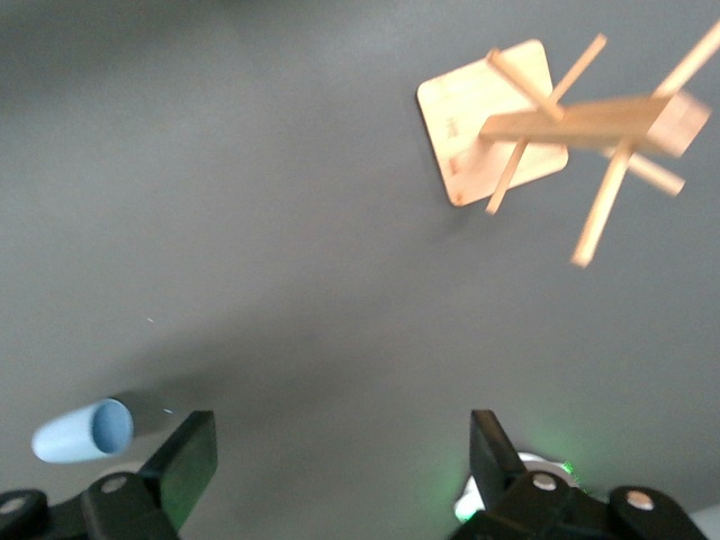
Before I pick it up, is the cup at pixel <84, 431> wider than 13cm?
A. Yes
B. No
B. No
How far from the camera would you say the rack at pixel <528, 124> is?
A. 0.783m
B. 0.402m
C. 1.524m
B. 0.402m
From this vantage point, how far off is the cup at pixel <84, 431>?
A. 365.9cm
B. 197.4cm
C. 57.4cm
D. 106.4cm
C. 57.4cm
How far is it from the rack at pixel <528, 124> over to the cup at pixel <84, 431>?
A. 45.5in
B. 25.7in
B. 25.7in
